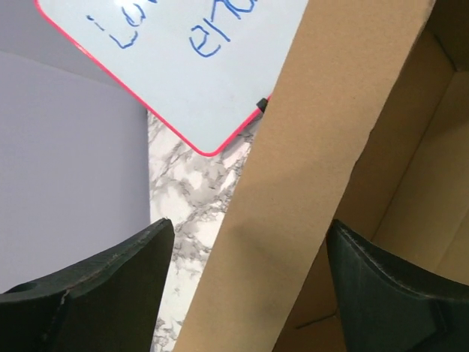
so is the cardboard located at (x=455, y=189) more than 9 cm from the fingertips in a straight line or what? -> Yes
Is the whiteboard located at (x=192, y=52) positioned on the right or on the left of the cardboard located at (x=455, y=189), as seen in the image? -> Left
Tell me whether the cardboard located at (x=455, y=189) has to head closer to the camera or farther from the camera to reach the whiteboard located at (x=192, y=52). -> Farther
